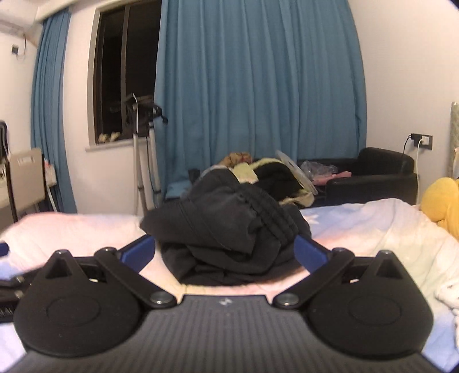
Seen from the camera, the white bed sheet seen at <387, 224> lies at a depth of four hundred sixty millimetres.
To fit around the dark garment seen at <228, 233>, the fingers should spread two hundred forty-five millimetres.
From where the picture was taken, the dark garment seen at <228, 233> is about three hundred sixty-one millimetres away.
